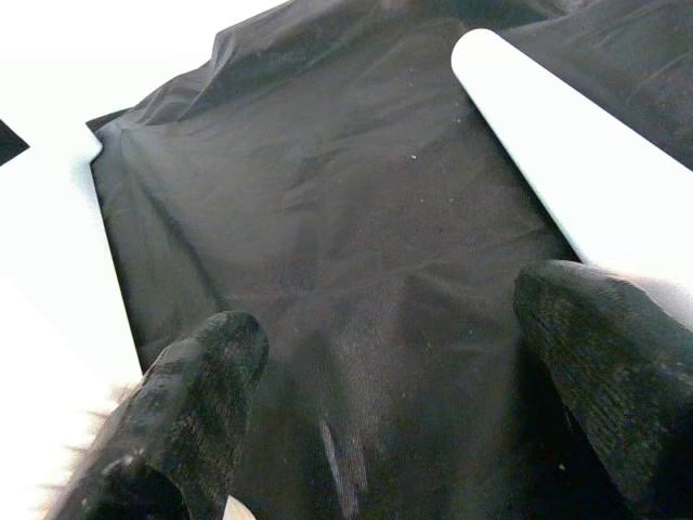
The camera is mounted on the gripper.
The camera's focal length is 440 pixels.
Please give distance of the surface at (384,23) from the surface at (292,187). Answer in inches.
6.2 inches or so.

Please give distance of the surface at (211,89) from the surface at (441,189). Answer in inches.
9.4 inches or so.

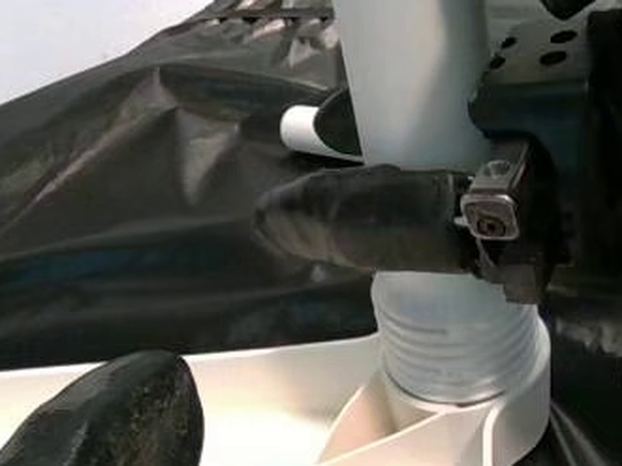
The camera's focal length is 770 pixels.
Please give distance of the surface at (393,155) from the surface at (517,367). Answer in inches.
2.8 inches or so.

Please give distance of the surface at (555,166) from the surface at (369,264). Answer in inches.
2.0 inches or so.

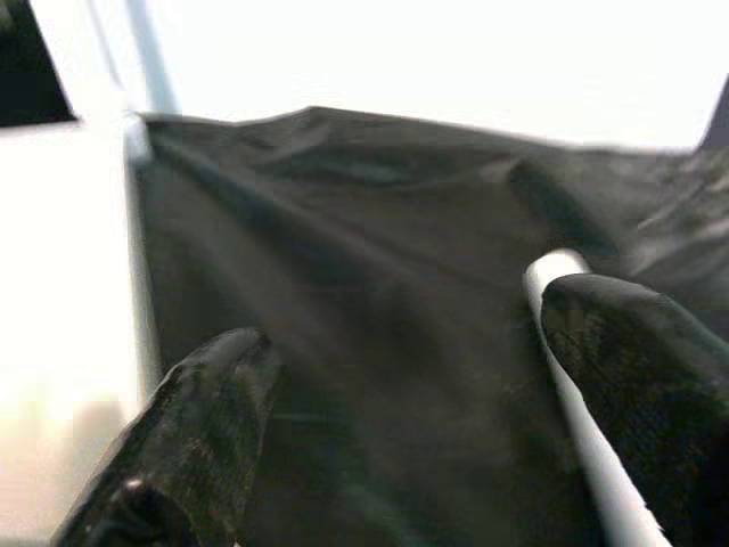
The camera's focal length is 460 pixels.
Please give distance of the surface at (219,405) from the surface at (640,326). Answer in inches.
2.6 inches or so.

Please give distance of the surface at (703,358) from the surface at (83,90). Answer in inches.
21.6 inches or so.

